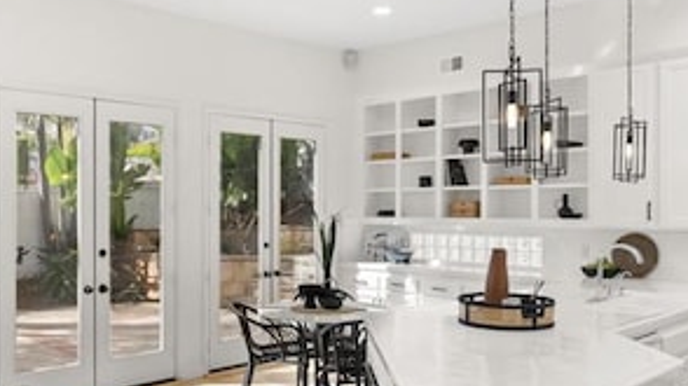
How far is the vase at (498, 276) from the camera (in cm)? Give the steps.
Endpoints: (496, 247), (496, 304)
Actual size ≈ 25.2 cm
Size in the image = 304 - 247 = 57 px
Focal length ≈ 700 px
Depth = focal length × actual size / size in the image = 700 × 25.2 / 57 = 309.5 cm
